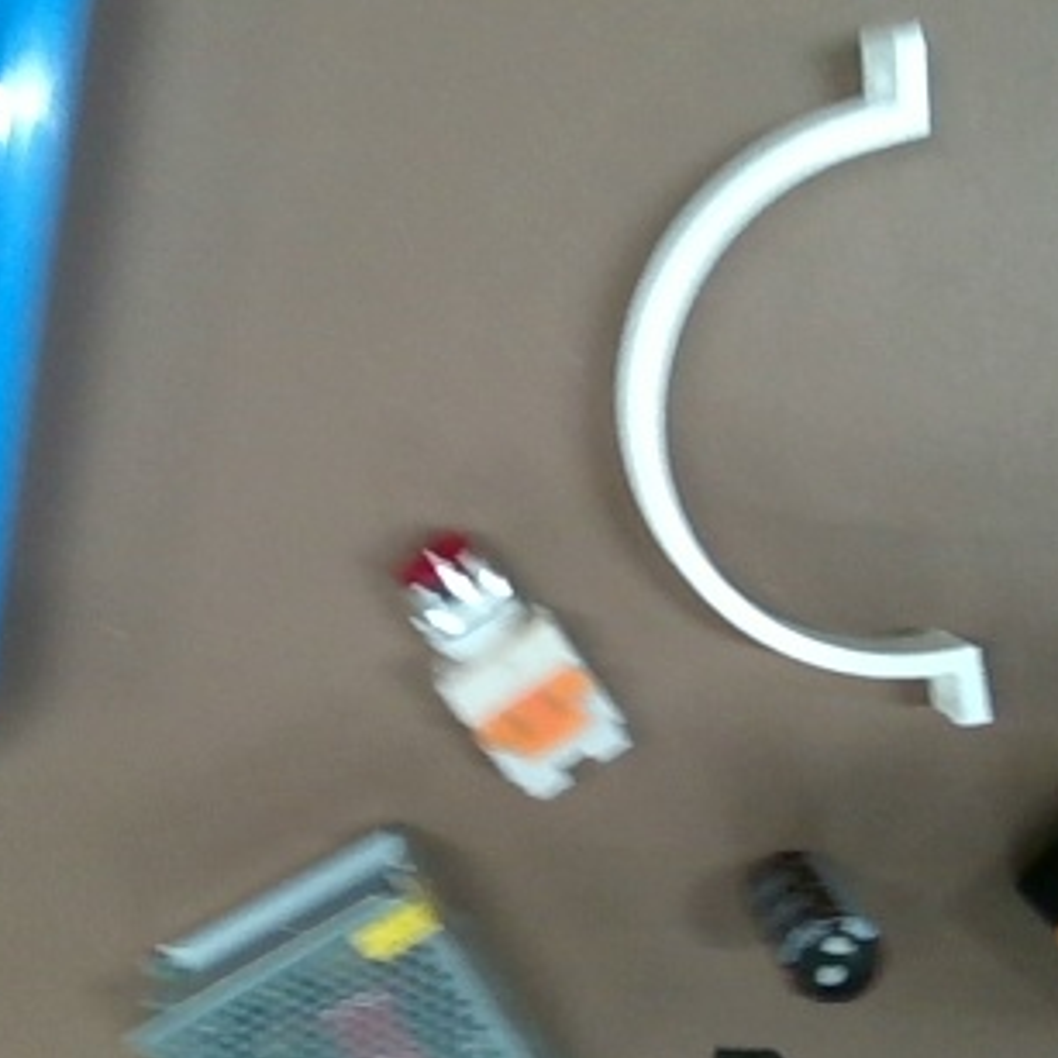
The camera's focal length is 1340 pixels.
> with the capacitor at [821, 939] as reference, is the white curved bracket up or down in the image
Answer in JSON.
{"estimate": "up"}
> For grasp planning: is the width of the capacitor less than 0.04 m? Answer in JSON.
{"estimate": true}
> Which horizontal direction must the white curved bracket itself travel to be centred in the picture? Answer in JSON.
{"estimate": "left"}
